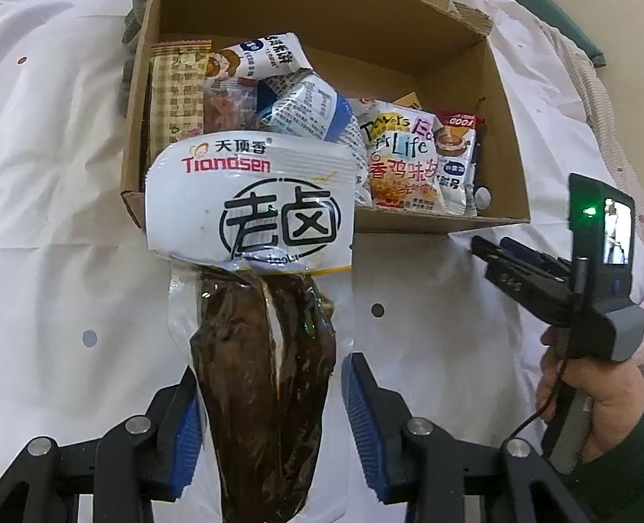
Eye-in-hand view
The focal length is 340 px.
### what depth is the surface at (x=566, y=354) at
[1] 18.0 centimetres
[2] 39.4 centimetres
[1] 18.0 centimetres

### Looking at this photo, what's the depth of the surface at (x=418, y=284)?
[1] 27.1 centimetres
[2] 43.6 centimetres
[1] 27.1 centimetres

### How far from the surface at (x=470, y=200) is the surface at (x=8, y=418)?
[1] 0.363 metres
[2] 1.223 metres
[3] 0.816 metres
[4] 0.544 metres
[1] 0.363 metres

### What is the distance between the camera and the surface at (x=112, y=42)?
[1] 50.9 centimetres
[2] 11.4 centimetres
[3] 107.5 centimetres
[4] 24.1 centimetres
[4] 24.1 centimetres

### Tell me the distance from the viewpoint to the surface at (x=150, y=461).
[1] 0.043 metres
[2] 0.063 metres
[2] 0.063 metres

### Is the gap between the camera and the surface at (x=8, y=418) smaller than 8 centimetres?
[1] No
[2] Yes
[1] No

